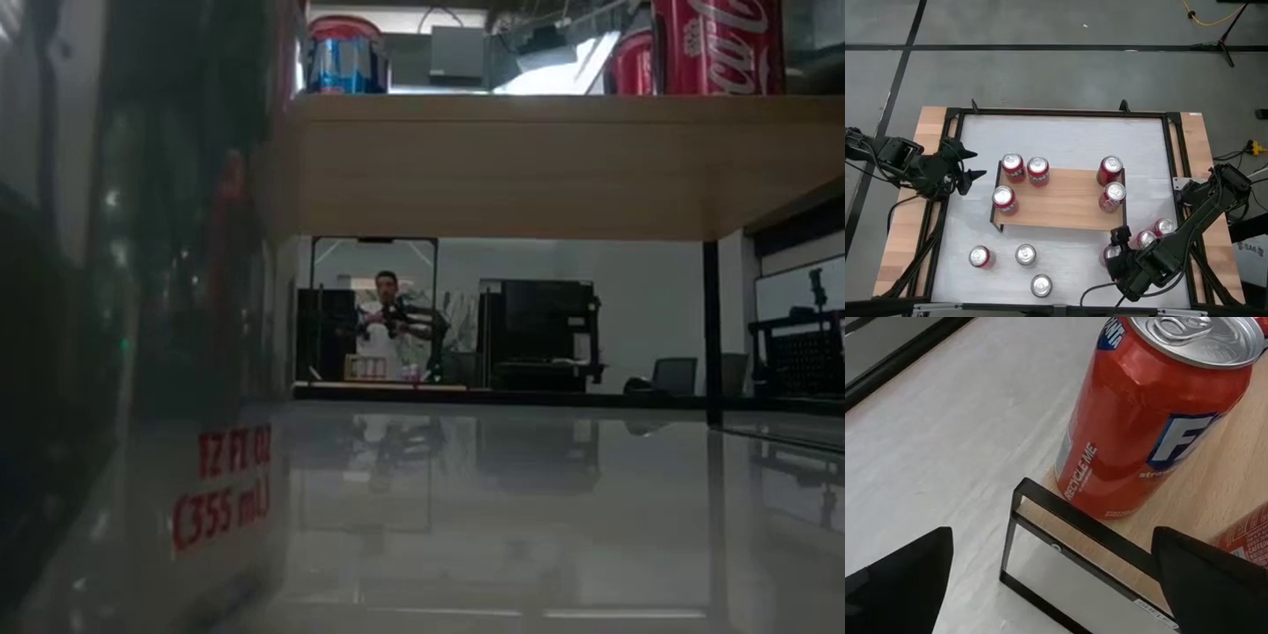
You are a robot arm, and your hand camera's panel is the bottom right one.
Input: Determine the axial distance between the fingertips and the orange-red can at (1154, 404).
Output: 3.2 centimetres
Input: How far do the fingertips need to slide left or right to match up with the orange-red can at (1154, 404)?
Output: right 4.1 centimetres
